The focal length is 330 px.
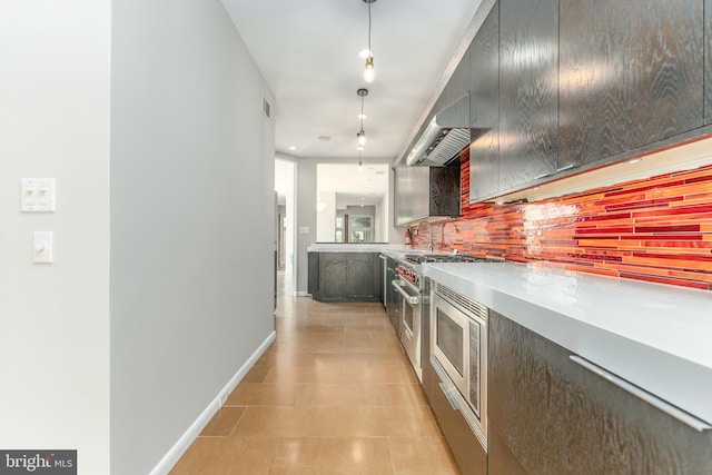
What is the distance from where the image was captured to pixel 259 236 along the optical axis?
307 centimetres

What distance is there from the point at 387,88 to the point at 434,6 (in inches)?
47.8

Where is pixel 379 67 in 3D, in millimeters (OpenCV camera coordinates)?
(216, -1537, 2996)

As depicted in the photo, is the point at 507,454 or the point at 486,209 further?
the point at 486,209

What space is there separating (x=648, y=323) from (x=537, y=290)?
42cm

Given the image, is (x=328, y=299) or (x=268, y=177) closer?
(x=268, y=177)

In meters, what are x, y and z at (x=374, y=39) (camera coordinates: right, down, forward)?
(0.14, -1.54, 2.58)

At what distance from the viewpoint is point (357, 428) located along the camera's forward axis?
1.93m

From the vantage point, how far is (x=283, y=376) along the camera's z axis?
8.65 ft

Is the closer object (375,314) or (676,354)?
(676,354)

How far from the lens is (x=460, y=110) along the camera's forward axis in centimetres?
224

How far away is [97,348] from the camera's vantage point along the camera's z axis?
3.94 feet

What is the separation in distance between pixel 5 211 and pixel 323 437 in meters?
1.75

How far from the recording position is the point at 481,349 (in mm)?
1268

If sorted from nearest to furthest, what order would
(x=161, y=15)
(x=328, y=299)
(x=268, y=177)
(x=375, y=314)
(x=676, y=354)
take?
(x=676, y=354), (x=161, y=15), (x=268, y=177), (x=375, y=314), (x=328, y=299)

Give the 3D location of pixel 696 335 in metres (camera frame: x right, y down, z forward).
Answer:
(0.60, 0.17, 0.59)

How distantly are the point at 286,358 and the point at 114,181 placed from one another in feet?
7.34

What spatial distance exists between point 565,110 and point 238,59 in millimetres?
2273

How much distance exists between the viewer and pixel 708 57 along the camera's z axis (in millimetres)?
727

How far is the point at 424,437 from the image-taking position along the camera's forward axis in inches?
72.9

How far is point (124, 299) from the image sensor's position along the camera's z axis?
1276mm

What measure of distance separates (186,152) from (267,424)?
5.31 feet

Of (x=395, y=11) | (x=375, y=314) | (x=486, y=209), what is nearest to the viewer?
(x=395, y=11)
